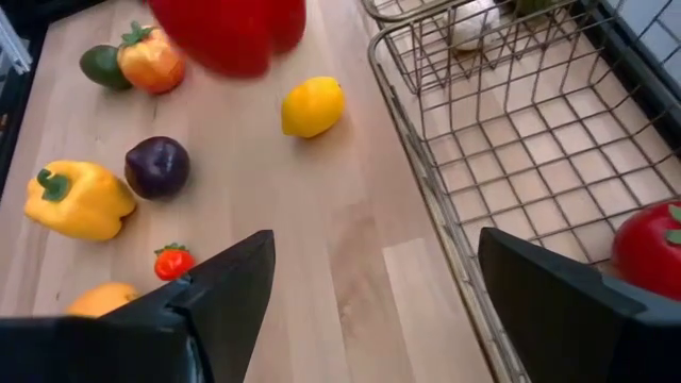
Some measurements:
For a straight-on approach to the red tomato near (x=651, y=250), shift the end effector 183 mm right and 53 mm down.
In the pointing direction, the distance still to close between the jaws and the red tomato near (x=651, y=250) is 91 mm.
